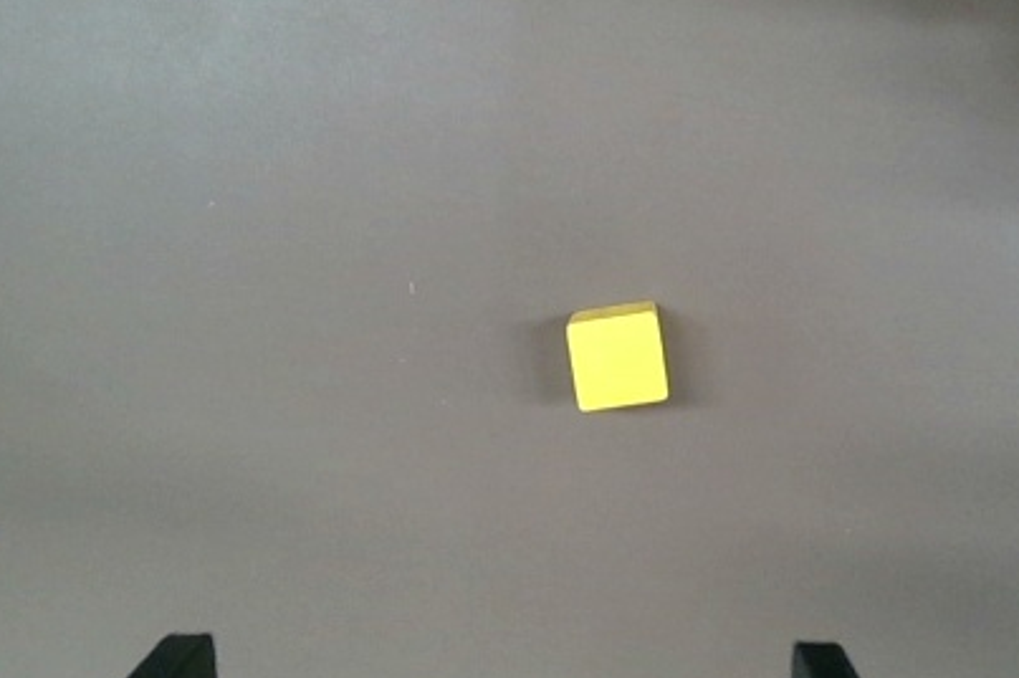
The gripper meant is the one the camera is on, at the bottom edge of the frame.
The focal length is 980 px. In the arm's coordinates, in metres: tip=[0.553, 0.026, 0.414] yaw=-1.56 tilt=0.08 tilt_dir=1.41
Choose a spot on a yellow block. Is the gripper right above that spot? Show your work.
Yellow block: pixel (618, 368)
Where the gripper would land: (603, 349)
Gap right in the picture ~ 0.008 m
Gap up in the picture ~ -0.010 m
Picture right, in the arm's axes = (cos(yaw), sin(yaw)) = (cos(-1.56), sin(-1.56)) = (0.011, -1.000)
Picture up, in the arm's axes = (-sin(yaw), cos(yaw)) = (1.000, 0.011)
Move = gap right * picture right + gap up * picture up = 0.008 * (0.011, -1.000) + (-0.010) * (1.000, 0.011) = (-0.010, -0.008) m
Target = tip + move = (0.553, 0.026) + (-0.010, -0.008) = (0.543, 0.018) m
Distance to move = sqrt((-0.010)**2 + (-0.008)**2) = 0.013 m
Lined up (within 0.02 m)? 0.013 < 0.02, so yes
